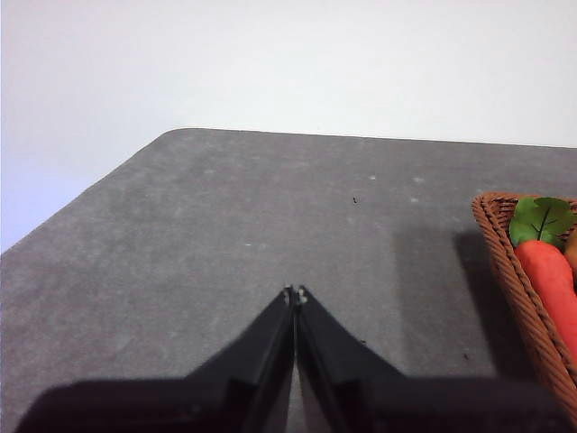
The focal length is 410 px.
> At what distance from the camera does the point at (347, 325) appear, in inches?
12.6 inches
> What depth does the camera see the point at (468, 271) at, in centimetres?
38.8 centimetres
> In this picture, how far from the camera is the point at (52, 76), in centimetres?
77.6 centimetres
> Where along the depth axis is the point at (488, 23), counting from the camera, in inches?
26.2 inches
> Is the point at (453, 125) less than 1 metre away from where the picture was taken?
Yep
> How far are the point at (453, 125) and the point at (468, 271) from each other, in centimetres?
43.9 centimetres
